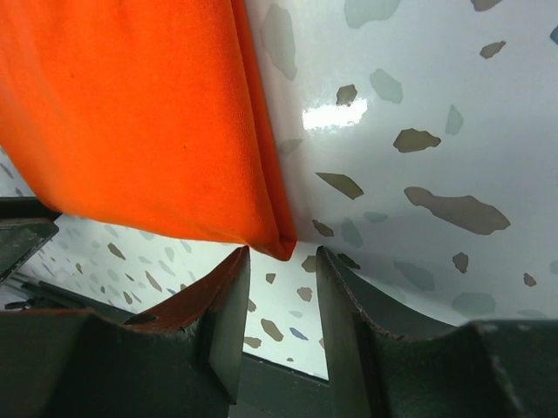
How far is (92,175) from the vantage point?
172 mm

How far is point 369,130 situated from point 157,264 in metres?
0.191

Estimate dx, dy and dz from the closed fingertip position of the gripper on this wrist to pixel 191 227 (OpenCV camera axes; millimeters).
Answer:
(-42, -12, 7)

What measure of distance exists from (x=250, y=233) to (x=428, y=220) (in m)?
0.065

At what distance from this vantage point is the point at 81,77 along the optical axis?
136 millimetres

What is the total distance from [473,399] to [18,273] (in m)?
0.655

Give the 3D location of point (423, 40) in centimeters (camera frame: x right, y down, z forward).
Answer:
(3.6, -4.5, 8.8)

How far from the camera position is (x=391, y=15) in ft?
0.291

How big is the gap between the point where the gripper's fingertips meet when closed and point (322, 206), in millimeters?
29

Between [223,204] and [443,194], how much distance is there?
7.8 centimetres

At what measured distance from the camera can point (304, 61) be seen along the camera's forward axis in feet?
0.353

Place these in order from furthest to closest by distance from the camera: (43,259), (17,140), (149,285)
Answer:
(43,259)
(149,285)
(17,140)

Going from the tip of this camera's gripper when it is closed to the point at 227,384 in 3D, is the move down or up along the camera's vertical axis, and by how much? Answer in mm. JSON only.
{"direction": "down", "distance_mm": 28}

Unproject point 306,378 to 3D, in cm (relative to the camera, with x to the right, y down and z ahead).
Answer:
(1.3, 10.5, 21.9)

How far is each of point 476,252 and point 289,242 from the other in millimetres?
71

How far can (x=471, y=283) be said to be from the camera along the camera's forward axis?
0.393 ft

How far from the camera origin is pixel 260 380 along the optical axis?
0.841ft

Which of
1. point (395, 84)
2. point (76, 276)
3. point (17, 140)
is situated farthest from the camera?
point (76, 276)

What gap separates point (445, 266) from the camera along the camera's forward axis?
12.1 centimetres

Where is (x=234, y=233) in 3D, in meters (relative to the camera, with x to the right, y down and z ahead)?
(-0.021, 0.008, 0.140)

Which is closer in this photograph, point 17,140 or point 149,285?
point 17,140

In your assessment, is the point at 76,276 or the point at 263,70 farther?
the point at 76,276

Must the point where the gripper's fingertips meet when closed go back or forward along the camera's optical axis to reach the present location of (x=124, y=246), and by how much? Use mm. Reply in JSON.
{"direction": "forward", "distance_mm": 110}

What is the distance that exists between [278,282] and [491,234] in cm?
10.4

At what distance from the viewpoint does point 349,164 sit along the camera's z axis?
0.392 feet

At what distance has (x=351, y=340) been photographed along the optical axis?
0.073 metres

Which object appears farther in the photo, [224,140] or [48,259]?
[48,259]
